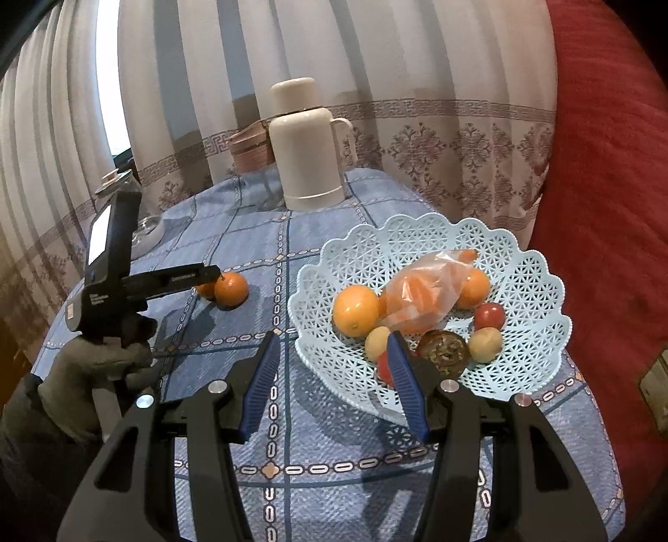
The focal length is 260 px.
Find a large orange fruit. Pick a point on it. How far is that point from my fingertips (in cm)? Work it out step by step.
Where the fingertips would meet: pixel (333, 343), depth ≈ 12.9 cm
Large orange fruit: pixel (355, 307), depth ≈ 18.8 cm
Ahead = object depth − fingertip depth = 18.8 − 12.9 = 5.9 cm
Right of the fingertips ≈ 1.7 cm
Down from the fingertips ≈ -1.1 cm
Distance = √(ahead² + right² + down²) = √(5.9² + 1.7² + (-1.1)²) = 6.2 cm
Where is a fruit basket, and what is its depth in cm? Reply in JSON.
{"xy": [537, 332], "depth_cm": 14.3}
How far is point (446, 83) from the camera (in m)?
0.52
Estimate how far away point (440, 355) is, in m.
0.16
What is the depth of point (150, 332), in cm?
18.8
